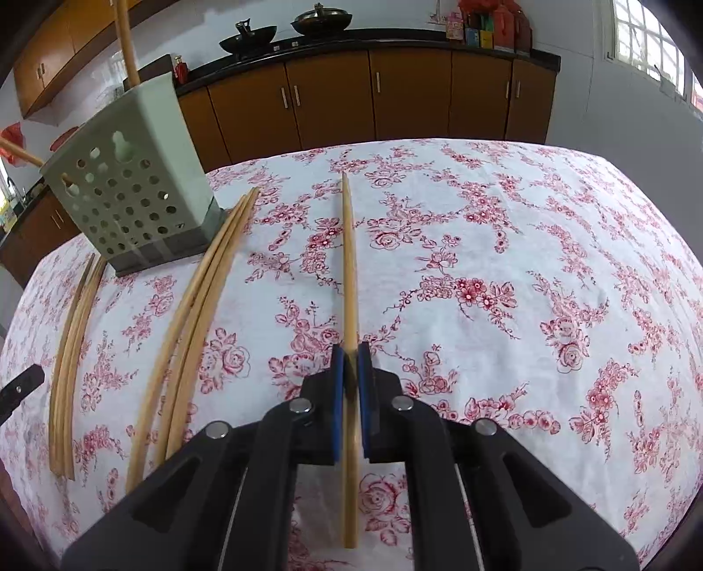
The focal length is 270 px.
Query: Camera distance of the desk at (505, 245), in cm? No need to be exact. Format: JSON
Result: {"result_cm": 17}
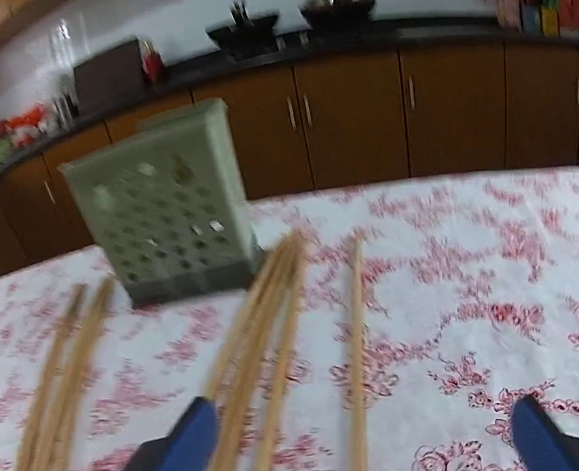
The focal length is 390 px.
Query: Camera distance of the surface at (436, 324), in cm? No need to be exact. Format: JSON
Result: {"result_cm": 23}
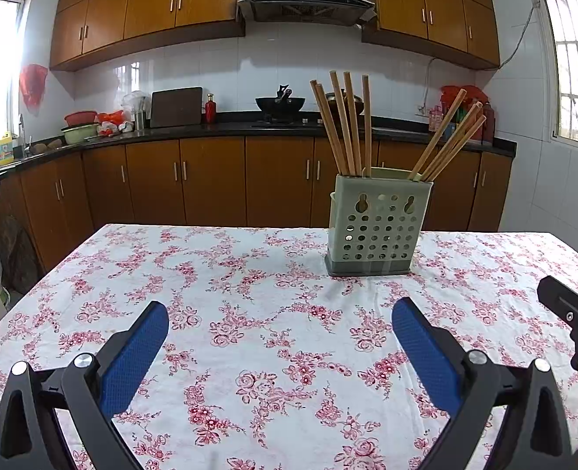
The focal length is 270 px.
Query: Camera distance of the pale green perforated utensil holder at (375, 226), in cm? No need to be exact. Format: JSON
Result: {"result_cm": 34}
